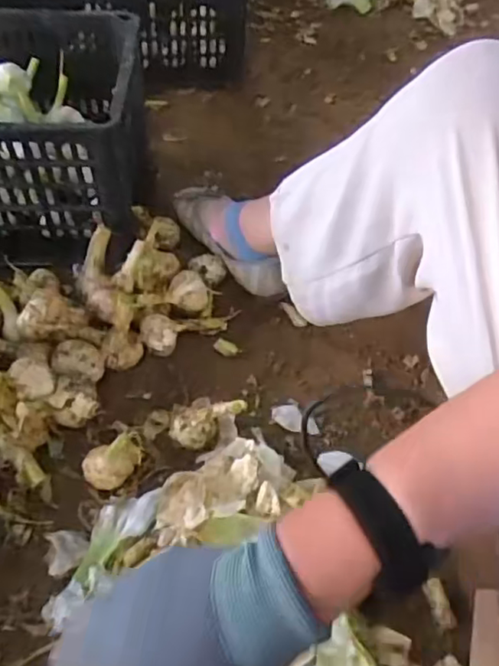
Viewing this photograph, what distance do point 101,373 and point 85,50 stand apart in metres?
0.517

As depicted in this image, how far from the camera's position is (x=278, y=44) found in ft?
4.187

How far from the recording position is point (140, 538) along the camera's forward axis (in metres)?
0.609

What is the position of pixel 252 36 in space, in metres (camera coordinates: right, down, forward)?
(0.005, -0.649, 1.280)

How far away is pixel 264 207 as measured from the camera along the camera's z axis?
742mm

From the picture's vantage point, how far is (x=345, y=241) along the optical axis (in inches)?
23.15

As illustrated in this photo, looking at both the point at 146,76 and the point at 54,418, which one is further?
the point at 146,76

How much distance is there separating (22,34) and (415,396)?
2.462 feet

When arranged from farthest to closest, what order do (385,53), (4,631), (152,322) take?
(385,53), (152,322), (4,631)

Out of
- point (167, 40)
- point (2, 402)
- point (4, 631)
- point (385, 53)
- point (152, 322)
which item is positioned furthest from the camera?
point (385, 53)

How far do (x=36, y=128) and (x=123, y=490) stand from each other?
1.336 feet

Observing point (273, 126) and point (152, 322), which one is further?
point (273, 126)

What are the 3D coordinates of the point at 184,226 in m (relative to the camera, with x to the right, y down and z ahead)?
(-0.095, -0.157, 0.889)

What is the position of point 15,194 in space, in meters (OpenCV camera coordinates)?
(-0.295, -0.175, 0.768)

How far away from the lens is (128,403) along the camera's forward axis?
0.724m

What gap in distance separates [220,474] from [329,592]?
13.63 inches

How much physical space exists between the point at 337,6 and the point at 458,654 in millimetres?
1325

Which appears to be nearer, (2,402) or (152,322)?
(2,402)

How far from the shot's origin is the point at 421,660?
1.881 feet

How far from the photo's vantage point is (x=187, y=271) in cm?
79.0

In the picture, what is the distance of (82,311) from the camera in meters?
0.751

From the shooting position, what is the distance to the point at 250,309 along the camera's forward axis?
82.1 cm

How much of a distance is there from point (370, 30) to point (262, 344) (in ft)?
2.977
